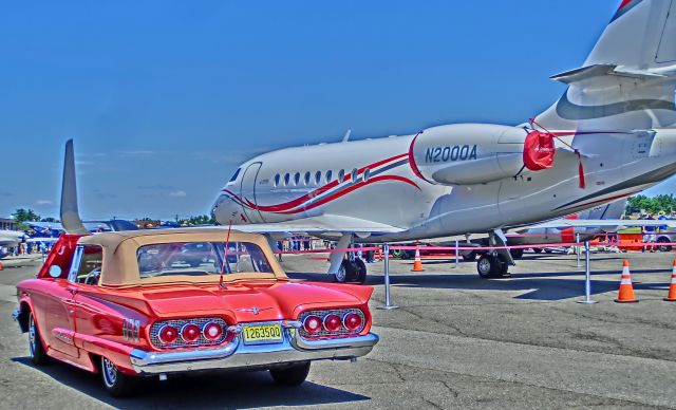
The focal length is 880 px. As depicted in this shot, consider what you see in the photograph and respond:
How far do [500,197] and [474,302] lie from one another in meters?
4.52

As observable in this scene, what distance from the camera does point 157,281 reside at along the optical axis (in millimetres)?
7746

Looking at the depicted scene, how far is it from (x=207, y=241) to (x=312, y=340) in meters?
1.79

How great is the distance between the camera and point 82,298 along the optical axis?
7.72 metres

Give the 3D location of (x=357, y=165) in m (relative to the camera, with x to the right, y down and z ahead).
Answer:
(0.51, -1.03, 22.84)

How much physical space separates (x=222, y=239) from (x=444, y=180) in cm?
1249

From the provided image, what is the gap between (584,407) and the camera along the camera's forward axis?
6992 mm

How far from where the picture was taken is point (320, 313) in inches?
284

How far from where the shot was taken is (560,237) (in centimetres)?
3431

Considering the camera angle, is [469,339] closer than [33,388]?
No

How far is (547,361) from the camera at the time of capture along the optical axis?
30.6ft

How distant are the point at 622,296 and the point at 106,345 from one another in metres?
10.8

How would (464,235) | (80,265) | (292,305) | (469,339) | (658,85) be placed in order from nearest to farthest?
(292,305) → (80,265) → (469,339) → (658,85) → (464,235)

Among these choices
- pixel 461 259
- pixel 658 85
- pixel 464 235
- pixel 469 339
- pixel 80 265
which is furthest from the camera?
pixel 461 259

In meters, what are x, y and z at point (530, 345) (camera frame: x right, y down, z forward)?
(2.33, 1.69, 10.60)

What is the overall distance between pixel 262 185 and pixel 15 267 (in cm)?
1327

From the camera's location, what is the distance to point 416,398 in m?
7.37

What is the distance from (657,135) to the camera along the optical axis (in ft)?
56.4

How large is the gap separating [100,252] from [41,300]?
106 cm

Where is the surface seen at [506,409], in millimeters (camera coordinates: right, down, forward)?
(1329, 1613, 6930)

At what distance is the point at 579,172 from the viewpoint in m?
18.4

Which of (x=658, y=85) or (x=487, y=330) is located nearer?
(x=487, y=330)

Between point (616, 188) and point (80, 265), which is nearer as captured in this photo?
point (80, 265)
